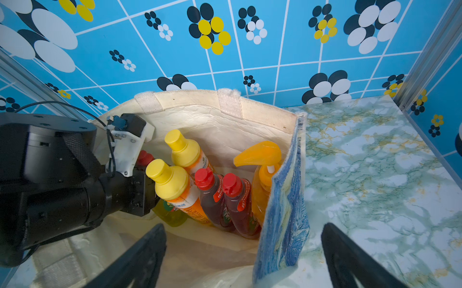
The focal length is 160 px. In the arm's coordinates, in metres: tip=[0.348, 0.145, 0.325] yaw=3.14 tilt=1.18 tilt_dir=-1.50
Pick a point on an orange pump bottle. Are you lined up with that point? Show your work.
Orange pump bottle: at (262, 171)
Going straight down, the gripper lands at: (269, 273)
Gap right in the picture ≈ 0.013 m, after correcting for the viewing angle (in raw pixels, the point is left of the landing spot)
Gap up in the picture ≈ 0.089 m
Picture right, in the arm's axes = (cos(yaw), sin(yaw)) = (cos(3.14), sin(3.14)) = (-1.000, 0.002)
Picture up, in the arm's axes = (-sin(yaw), cos(yaw)) = (-0.002, -1.000)
Move = gap right × picture right + gap up × picture up = 0.013 × (-1.000, 0.002) + 0.089 × (-0.002, -1.000) = (-0.013, -0.089) m
Goal = tip + move = (0.348, 0.145) + (-0.013, -0.089) = (0.335, 0.056) m
Distance to move = √((-0.013)² + (-0.089)²) = 0.090 m
Lined up (within 0.02 m)? 0.090 ≥ 0.02, so no
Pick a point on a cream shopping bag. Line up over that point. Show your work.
Cream shopping bag: at (224, 117)
Going straight down, the gripper lands at: (269, 273)
Gap right in the picture ≈ -0.033 m
Gap up in the picture ≈ 0.157 m
Picture right, in the arm's axes = (cos(yaw), sin(yaw)) = (cos(3.14), sin(3.14)) = (-1.000, 0.002)
Picture up, in the arm's axes = (-sin(yaw), cos(yaw)) = (-0.002, -1.000)
Move = gap right × picture right + gap up × picture up = -0.033 × (-1.000, 0.002) + 0.157 × (-0.002, -1.000) = (0.033, -0.157) m
Goal = tip + move = (0.348, 0.145) + (0.033, -0.157) = (0.381, -0.012) m
Distance to move = √(0.033² + (-0.157)²) = 0.160 m
Lined up before the move (within 0.02 m)? 0.160 ≥ 0.02, so no
